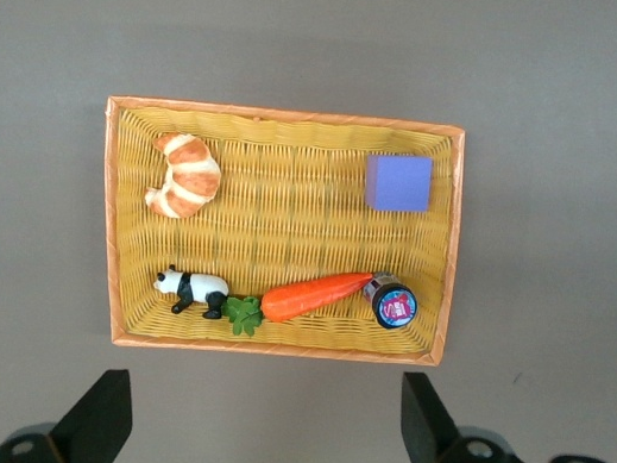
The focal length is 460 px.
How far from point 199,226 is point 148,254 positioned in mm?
71

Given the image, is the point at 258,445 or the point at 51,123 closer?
the point at 51,123

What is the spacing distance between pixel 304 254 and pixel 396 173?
0.513 feet

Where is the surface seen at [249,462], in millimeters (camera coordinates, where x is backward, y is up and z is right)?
(-642, -322, -83)

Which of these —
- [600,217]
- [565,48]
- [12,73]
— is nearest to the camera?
[12,73]

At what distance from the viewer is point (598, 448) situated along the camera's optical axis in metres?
0.67

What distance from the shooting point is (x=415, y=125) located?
20.01 inches

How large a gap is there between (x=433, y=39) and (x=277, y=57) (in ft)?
0.62

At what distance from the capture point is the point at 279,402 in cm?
62.9

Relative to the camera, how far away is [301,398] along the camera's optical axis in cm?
63.0

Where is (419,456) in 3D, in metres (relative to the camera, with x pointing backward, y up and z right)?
(-0.130, -0.063, 0.031)

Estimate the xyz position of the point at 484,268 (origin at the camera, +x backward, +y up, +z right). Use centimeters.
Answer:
(-61.3, -4.8, 23.1)

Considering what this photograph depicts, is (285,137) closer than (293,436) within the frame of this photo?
Yes

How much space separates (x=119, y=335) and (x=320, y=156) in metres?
0.32

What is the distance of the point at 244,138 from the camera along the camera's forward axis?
1.801 ft

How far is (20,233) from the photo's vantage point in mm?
564

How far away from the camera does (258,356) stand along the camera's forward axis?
615 millimetres

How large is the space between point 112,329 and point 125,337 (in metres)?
0.02

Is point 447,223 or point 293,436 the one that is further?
point 293,436

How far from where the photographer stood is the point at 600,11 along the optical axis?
1.845ft

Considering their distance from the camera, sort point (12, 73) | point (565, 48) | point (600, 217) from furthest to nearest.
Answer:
point (600, 217)
point (565, 48)
point (12, 73)

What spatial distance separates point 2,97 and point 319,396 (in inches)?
21.66

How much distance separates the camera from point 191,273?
0.58 m
